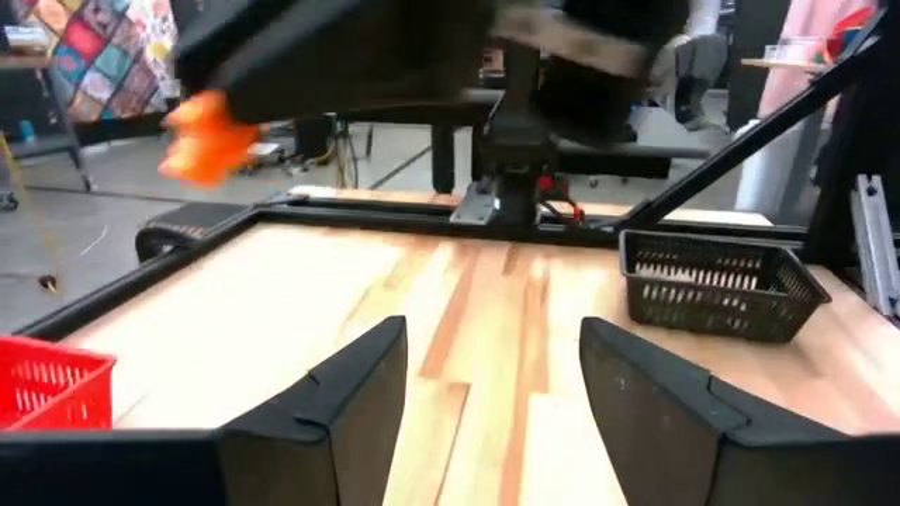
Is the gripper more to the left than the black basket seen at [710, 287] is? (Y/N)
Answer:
Y
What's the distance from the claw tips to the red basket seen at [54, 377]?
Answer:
12.9 inches
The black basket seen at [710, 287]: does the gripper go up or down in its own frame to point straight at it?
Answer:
down
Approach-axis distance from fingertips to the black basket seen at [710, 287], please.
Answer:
9.7 inches
